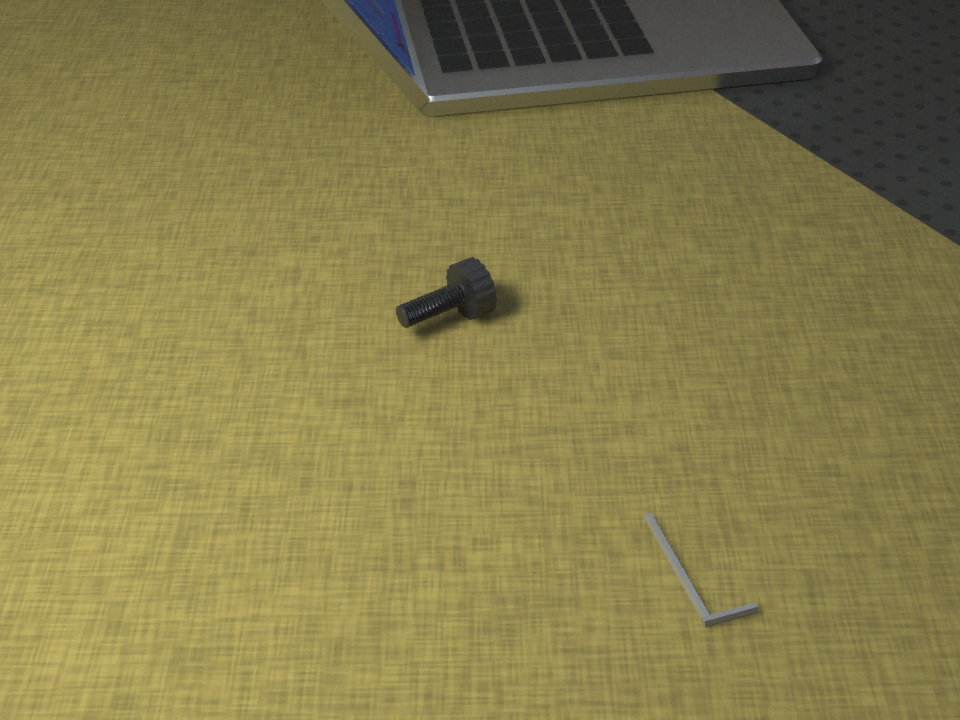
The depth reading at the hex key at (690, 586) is 43.9 cm.
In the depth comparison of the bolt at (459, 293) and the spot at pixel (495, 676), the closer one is the spot at pixel (495, 676).
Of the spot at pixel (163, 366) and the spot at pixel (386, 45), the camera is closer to the spot at pixel (163, 366).
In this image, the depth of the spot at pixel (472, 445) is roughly 49.5 cm.
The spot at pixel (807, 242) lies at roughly 59.0 cm from the camera.
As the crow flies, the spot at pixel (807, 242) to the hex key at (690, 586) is 21.0 cm.
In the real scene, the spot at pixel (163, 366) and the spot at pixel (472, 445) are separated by 13.1 cm, point to point.
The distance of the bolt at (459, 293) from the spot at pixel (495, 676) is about 17.7 cm.
